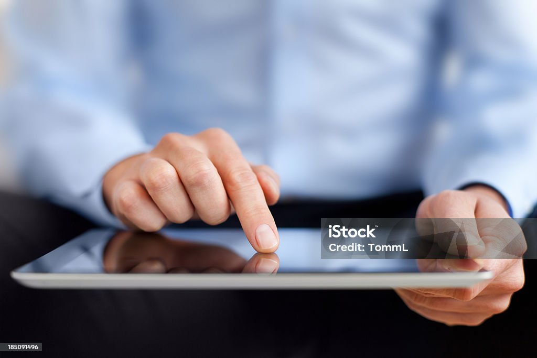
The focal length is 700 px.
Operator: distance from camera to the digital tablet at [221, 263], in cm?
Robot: 35.9 centimeters
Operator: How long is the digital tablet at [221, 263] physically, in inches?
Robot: 9.4 inches
